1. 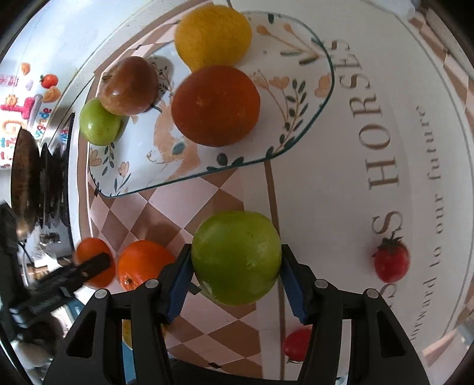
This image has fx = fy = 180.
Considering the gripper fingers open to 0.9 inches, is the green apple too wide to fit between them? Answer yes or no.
yes
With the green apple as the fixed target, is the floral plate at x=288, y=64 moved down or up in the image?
down
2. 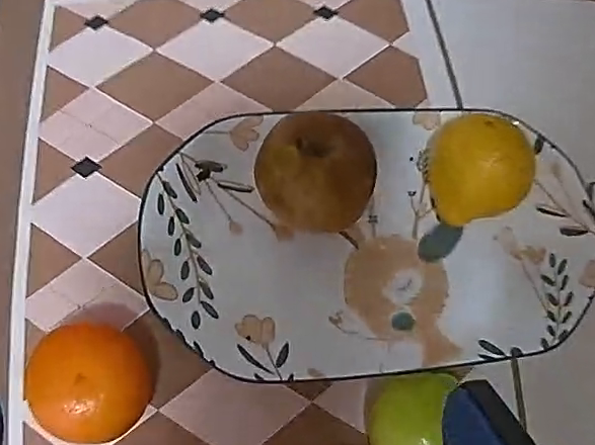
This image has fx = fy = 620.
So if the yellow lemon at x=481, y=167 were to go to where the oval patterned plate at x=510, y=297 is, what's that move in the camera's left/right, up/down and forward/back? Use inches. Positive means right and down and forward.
(1.2, 3.0, 1.0)
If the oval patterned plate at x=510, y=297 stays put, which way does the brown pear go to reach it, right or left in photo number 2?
right
